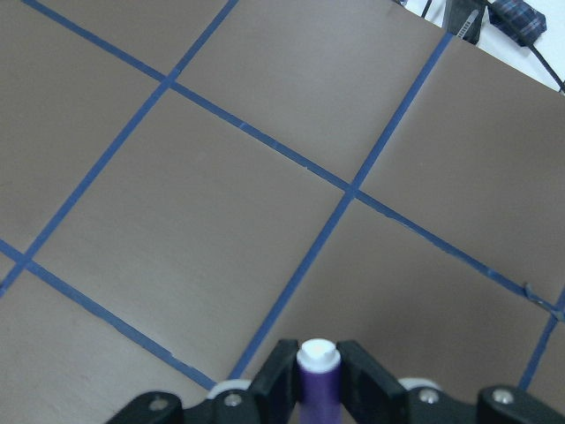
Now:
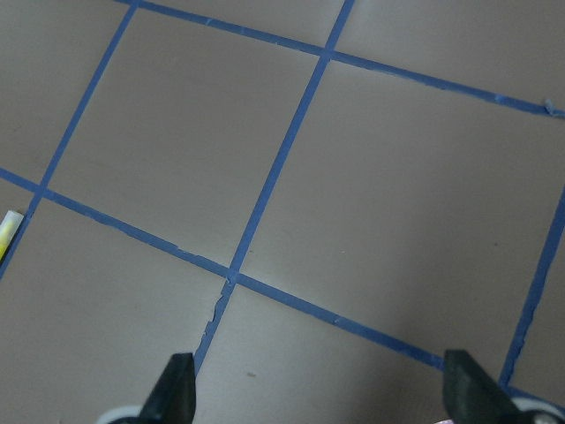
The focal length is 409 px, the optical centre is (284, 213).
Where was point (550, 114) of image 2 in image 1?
[528, 297]
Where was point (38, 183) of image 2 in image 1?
[23, 252]
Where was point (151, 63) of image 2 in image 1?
[175, 151]
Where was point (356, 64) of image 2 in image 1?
[376, 209]
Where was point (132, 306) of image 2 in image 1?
[113, 413]
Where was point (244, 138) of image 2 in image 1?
[260, 255]
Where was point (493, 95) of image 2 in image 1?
[487, 269]
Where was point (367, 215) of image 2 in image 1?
hidden
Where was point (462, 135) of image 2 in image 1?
[457, 300]
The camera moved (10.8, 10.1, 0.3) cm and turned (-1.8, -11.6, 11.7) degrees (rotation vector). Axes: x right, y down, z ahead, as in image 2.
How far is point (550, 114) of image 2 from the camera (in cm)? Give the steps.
Same point in image 1: (528, 297)
Lens distortion: small
With the camera's turn undone = (528, 297) rotated by (1.8, 11.6, -11.7) degrees = (669, 228)
Shift in x = 669 - 550 = 119 px
Pixels from centre = 669 - 284 = 385 px
Depth = (focal length * move right - pixels from centre * move ahead) / shift = (409 * 10.8 - 385 * 0.3) / 119 = (4417.2 - 115.5) / 119 = 4301.7 / 119 = 36.1 cm
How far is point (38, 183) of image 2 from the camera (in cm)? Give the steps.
Same point in image 1: (23, 252)
Lens distortion: small
With the camera's turn undone = (23, 252) rotated by (1.8, 11.6, -11.7) degrees = (138, 275)
Shift in x = 138 - 38 = 100 px
Pixels from centre = 138 - 284 = -146 px
Depth = (focal length * move right - pixels from centre * move ahead) / shift = (409 * 10.8 - (-146) * 0.3) / 100 = (4417.2 - (-43.8)) / 100 = 4461 / 100 = 44.6 cm
